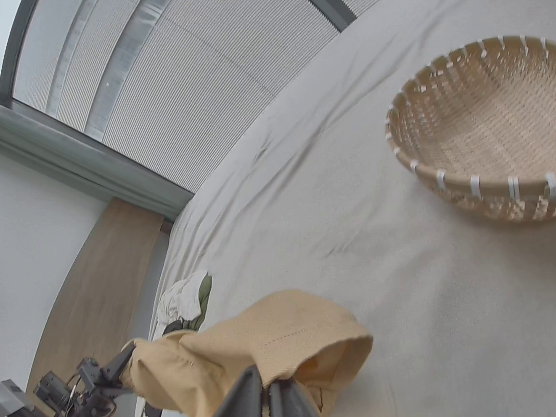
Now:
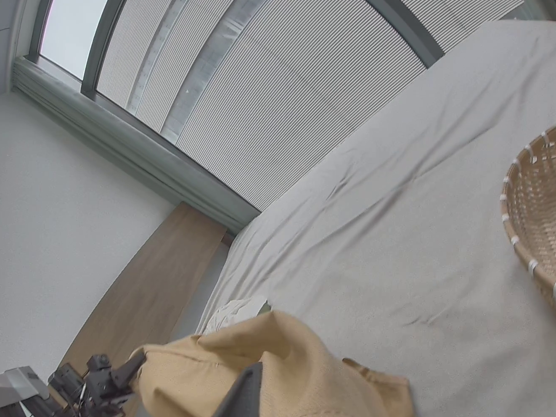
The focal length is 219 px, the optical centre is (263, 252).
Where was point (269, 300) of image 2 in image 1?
[209, 271]
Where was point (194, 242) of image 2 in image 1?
[133, 236]
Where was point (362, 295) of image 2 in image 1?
[285, 241]
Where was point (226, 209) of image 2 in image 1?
[159, 197]
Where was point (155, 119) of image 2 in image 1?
[77, 118]
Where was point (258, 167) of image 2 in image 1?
[185, 149]
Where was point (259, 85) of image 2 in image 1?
[176, 67]
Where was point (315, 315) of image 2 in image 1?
[248, 271]
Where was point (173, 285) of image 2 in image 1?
[120, 282]
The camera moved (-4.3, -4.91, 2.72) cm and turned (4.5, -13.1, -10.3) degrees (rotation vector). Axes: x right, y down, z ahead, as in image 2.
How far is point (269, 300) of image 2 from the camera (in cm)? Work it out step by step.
In image 1: (209, 271)
Lens distortion: small
Corrected for the turn = (209, 271) rotated by (-4.5, 13.1, 10.3) degrees = (256, 282)
Parallax in y = 282 − 300 = -18 px
Pixels from centre = 282 − 252 = 30 px
Depth = (focal length × move down − pixels from centre × move ahead) ÷ parallax = (219 × (-4.91) − 30 × 2.72) ÷ (-18) = (-1075.29 − 81.6) ÷ (-18) = -1156.89 ÷ (-18) = 64.3 cm
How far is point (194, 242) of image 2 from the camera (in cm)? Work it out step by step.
In image 1: (133, 236)
Lens distortion: too large to triangulate
Depth ≈ 137.1 cm
